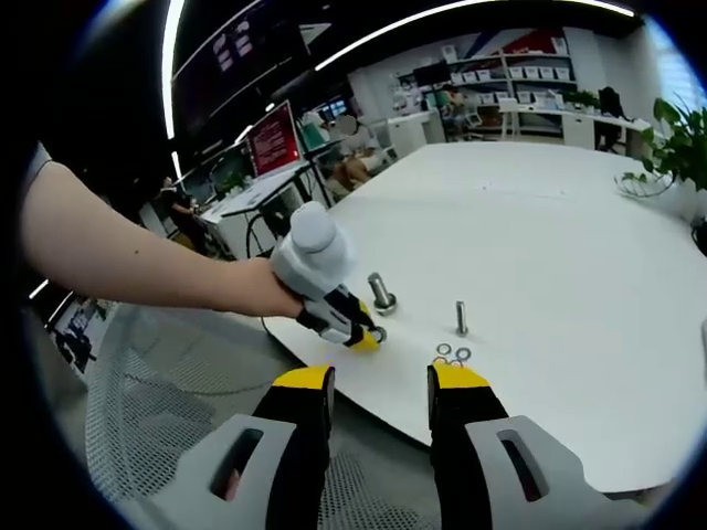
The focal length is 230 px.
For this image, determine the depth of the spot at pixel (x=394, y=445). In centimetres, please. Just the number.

19.6

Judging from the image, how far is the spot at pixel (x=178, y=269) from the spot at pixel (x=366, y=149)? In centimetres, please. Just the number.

266.0

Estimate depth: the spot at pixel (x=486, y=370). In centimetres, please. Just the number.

22.8

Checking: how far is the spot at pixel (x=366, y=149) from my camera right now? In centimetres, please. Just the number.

246.4

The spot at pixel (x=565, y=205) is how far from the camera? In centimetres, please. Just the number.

39.3

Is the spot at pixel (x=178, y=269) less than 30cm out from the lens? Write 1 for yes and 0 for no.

1

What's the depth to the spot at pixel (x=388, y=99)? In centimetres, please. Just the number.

445.8

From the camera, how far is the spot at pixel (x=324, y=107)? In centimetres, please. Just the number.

433.7

